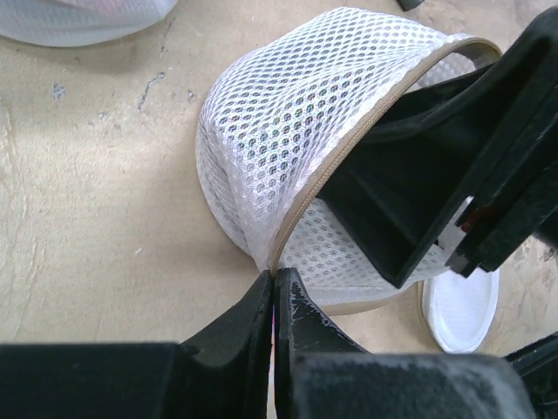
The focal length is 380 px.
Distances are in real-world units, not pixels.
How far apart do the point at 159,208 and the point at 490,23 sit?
1.469ft

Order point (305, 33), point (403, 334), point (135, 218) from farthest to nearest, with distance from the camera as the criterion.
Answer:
point (403, 334) > point (135, 218) > point (305, 33)

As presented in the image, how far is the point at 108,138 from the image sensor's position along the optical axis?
0.210 m

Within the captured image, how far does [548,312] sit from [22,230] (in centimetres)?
49.3

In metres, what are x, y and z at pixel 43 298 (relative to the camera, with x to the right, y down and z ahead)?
(-0.113, 0.043, 0.184)

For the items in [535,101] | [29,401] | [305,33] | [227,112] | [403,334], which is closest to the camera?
[29,401]

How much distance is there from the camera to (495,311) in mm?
356

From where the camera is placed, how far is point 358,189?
155 millimetres

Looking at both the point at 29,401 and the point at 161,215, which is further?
the point at 161,215

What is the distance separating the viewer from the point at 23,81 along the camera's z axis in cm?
19.5

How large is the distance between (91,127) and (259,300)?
15.3 centimetres

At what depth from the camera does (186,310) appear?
0.216 m

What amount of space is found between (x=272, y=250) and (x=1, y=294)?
0.132 metres

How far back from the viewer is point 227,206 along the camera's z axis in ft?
0.692

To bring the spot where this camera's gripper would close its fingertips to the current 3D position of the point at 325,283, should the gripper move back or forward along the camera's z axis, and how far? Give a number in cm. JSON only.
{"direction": "forward", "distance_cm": 2.1}

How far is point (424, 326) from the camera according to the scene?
304mm

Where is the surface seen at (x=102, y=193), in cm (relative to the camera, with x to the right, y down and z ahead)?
(-9.4, -0.8, 20.4)

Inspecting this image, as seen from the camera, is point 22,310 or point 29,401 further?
point 22,310

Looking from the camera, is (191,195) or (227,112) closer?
(227,112)

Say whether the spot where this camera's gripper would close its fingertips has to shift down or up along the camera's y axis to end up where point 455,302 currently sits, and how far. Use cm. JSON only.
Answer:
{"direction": "down", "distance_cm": 5.2}

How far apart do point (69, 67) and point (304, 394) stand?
0.745 ft

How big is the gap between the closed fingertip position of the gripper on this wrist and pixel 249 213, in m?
0.029

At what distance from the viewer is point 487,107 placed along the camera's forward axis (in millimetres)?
104

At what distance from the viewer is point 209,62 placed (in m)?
0.246

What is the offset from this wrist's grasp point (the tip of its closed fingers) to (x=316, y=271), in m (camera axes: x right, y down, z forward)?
(0.016, 0.001, 0.018)

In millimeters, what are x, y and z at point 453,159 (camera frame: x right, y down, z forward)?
(57, -16, 120)

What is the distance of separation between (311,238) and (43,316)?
0.134 meters
